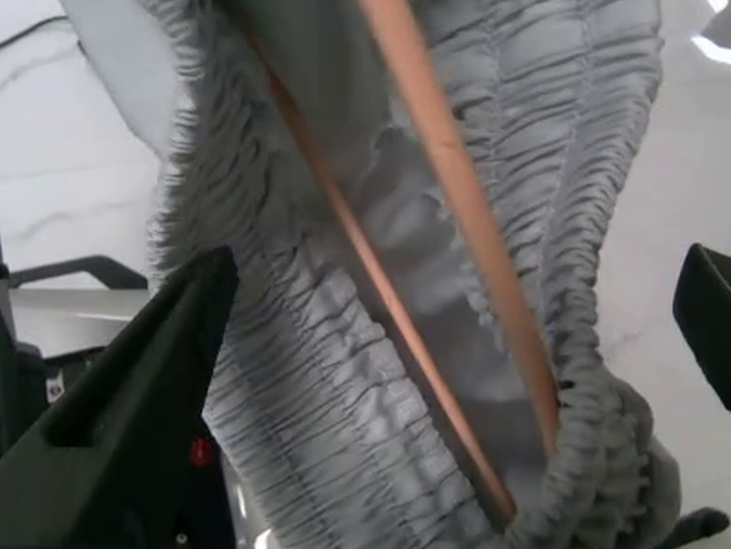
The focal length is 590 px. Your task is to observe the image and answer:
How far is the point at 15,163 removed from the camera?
44.30 inches

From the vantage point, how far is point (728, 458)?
1000 mm

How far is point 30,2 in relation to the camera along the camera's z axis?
4.067 feet

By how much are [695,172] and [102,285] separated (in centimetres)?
113.7

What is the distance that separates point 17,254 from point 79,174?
0.183 meters

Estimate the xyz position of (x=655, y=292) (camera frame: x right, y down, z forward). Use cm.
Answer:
(56.1, 3.5, 109.7)

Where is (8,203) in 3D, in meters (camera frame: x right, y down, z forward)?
(-0.636, -0.127, 1.093)

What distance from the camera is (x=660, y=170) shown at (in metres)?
1.183

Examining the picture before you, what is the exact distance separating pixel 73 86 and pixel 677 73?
1.269 m

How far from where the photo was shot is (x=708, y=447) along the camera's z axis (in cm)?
100.6

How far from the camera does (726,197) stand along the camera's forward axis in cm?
116.9

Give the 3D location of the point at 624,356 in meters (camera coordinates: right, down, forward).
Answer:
(0.480, 0.152, 1.055)

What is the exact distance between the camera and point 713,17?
49.91 inches

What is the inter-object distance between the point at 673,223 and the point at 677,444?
0.437 m

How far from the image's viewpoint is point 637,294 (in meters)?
1.095

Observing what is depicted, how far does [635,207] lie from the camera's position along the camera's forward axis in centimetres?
115.3

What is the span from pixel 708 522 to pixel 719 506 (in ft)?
0.222
